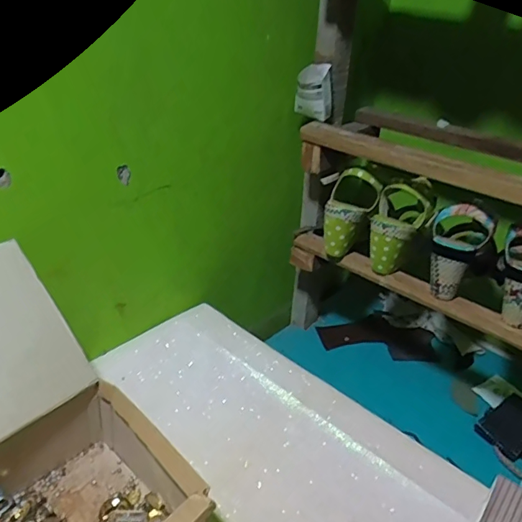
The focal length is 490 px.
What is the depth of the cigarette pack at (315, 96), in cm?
78.2
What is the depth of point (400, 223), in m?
0.715
